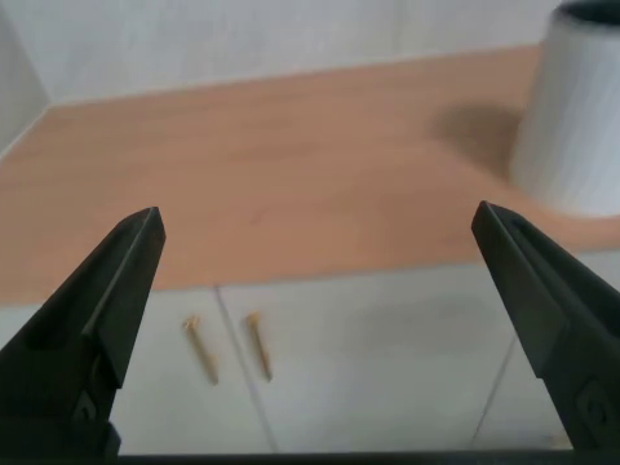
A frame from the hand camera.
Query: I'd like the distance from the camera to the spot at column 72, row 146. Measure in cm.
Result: The spot at column 72, row 146 sits about 77.7 cm away.
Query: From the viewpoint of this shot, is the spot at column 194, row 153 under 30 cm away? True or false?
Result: false
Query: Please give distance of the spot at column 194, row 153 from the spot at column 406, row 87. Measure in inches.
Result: 17.1 in or so.
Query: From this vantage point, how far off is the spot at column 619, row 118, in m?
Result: Looks like 0.420 m.
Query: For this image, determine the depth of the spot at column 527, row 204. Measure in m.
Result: I'd say 0.525 m.
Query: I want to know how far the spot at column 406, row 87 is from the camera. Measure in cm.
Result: 83.8 cm or so.
